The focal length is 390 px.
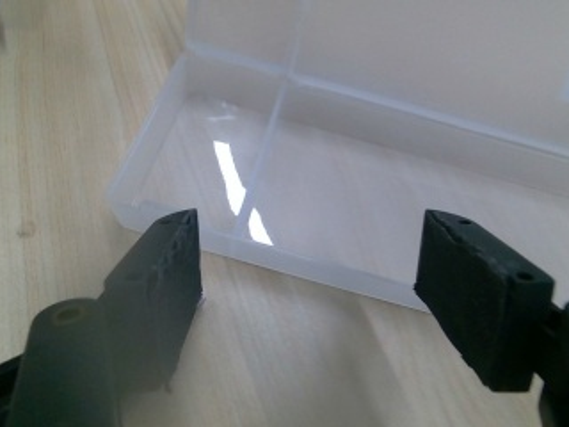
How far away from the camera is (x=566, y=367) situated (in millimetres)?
62

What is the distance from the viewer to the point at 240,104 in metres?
0.169

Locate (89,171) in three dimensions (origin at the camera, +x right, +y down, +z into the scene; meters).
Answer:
(-0.073, -0.016, 0.143)

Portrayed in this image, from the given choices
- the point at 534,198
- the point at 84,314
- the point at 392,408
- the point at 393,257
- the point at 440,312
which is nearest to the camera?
the point at 84,314

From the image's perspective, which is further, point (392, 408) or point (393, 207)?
point (393, 207)

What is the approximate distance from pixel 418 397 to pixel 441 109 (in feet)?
0.425

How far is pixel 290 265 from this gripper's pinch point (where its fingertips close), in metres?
0.025

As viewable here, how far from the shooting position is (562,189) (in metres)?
0.172

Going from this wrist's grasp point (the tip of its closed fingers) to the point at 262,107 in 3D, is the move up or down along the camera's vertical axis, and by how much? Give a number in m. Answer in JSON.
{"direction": "up", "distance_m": 0.053}

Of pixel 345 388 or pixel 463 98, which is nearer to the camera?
pixel 345 388

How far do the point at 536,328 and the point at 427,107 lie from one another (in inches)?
5.50

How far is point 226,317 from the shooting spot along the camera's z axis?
0.412 ft

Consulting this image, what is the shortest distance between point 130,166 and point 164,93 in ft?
0.129

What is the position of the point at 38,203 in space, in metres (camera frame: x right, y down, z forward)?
(-0.087, -0.003, 0.134)

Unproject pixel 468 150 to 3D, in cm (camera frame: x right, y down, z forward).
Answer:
(8.3, -2.8, 17.5)

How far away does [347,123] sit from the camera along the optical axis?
0.172m

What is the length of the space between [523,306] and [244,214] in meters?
0.096

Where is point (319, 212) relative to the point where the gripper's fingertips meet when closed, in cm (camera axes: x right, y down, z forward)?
(0.7, -0.7, 3.6)

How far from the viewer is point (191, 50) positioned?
0.179m

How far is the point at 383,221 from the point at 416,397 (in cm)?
6.2

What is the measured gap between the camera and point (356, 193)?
155 mm

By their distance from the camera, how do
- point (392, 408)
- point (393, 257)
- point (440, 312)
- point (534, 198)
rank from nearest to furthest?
point (440, 312)
point (392, 408)
point (393, 257)
point (534, 198)

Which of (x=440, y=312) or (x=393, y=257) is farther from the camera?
(x=393, y=257)

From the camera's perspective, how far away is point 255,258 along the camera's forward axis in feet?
0.435

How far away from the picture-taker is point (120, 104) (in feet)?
0.522

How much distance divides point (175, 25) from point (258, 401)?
170 mm

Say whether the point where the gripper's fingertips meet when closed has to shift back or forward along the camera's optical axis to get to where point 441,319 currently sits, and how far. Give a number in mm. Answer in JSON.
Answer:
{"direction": "back", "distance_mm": 24}
